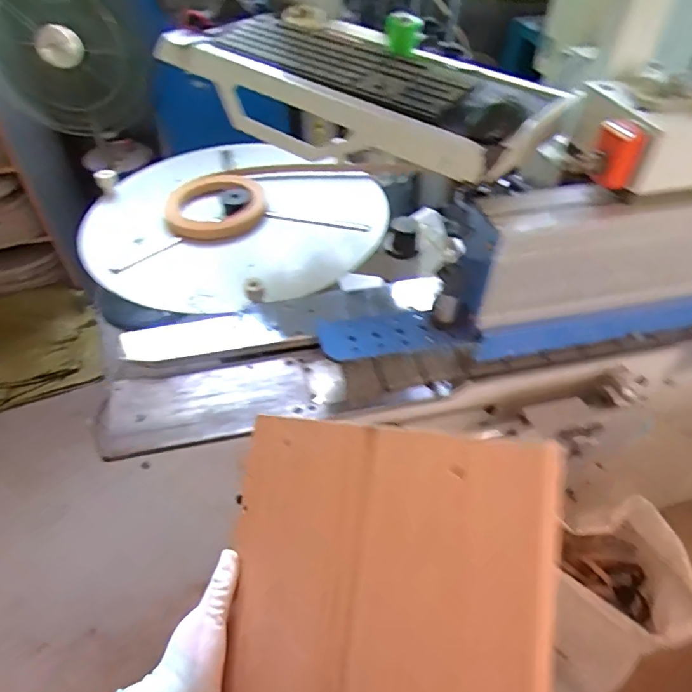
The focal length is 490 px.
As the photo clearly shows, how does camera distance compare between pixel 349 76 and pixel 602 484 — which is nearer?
pixel 349 76

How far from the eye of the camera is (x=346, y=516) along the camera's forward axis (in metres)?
0.405

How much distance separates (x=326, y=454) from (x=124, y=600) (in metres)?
1.273

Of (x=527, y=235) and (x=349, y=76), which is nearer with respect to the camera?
(x=527, y=235)

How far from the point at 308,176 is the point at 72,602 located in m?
1.321

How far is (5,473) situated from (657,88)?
1854 mm

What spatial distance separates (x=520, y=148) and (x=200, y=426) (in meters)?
0.560

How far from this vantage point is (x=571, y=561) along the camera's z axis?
103.0 centimetres

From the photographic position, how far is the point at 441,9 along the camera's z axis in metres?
1.893

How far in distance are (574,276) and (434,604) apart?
48.6cm

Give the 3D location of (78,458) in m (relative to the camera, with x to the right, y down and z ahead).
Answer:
(-0.856, 0.358, 1.573)

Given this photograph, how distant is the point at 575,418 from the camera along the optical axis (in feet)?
2.368

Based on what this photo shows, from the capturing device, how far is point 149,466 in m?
1.543

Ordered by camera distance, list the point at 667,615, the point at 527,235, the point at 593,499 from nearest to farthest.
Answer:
the point at 527,235 < the point at 667,615 < the point at 593,499

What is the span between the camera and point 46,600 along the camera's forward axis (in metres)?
1.371

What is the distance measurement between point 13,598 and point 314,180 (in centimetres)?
140.2

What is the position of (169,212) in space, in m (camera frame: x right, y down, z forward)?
(-0.362, -0.274, 1.006)

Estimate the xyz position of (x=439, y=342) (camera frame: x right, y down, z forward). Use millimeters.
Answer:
(135, -5, 707)

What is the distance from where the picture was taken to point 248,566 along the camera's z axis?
1.541ft

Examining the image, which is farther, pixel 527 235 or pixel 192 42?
pixel 192 42

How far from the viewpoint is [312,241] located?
1.092 m

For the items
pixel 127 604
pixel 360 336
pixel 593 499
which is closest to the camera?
pixel 360 336

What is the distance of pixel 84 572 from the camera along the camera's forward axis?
55.55 inches
